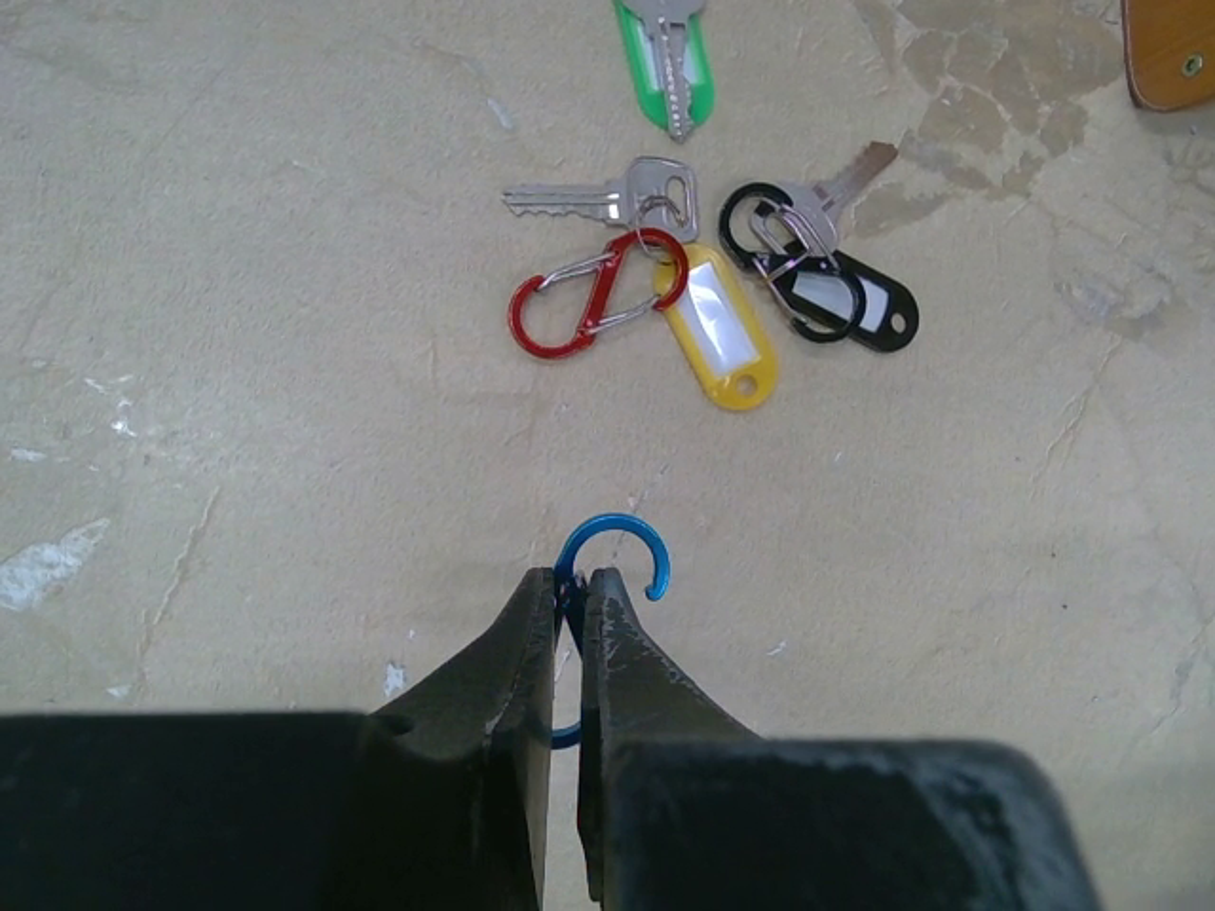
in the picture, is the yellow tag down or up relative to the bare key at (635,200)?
Down.
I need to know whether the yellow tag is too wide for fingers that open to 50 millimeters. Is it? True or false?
False.
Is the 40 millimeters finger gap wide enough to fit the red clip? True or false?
True.
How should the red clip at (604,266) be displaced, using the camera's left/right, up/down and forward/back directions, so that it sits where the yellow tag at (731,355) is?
Right: 35 millimeters, then down: 22 millimeters, then forward: 11 millimeters.
